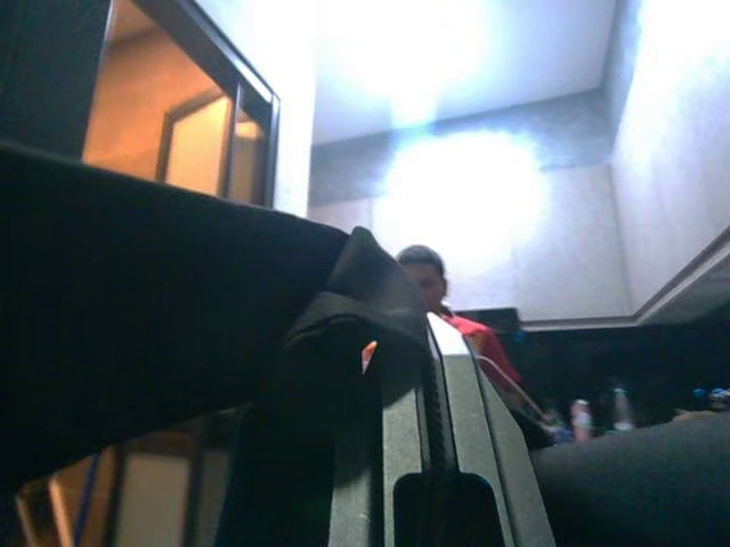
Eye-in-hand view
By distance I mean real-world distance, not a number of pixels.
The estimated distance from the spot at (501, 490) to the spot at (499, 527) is 0.5 cm.
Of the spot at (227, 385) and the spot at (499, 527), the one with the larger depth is the spot at (227, 385).
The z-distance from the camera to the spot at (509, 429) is 7.1 cm.
